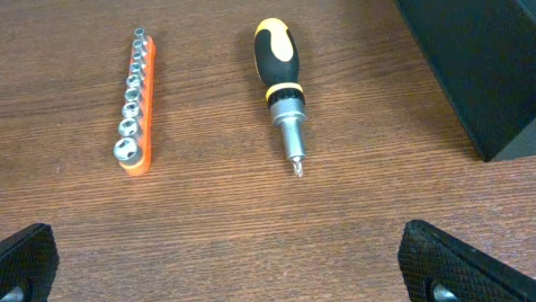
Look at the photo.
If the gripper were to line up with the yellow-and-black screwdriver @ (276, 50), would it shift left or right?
Right
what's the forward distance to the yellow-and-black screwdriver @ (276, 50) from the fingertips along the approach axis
17.0cm
